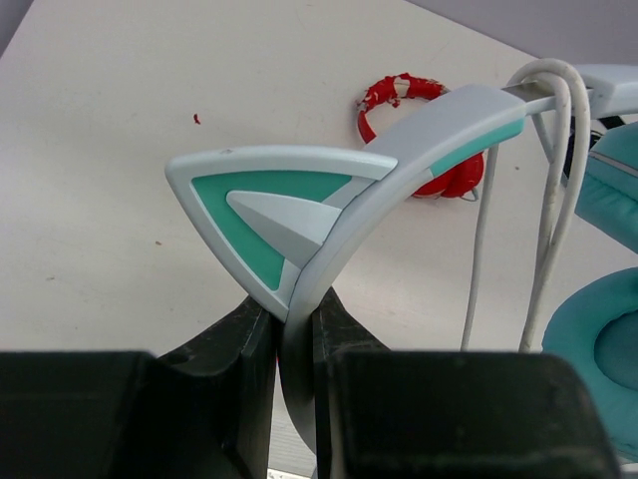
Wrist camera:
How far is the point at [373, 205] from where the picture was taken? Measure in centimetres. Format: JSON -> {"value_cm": 9}
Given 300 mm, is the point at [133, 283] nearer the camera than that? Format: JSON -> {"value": false}
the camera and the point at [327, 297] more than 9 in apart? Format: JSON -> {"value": false}
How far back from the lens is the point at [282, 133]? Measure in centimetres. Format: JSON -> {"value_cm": 53}
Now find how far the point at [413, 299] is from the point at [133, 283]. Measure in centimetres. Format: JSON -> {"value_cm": 35}
